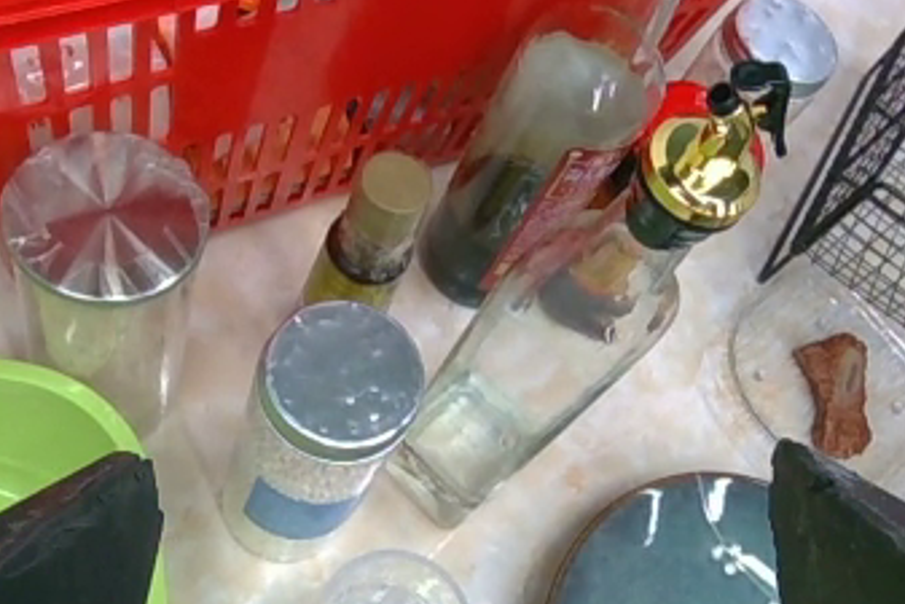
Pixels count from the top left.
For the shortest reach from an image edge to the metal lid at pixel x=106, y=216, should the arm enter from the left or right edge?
left

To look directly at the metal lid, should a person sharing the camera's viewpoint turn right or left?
left

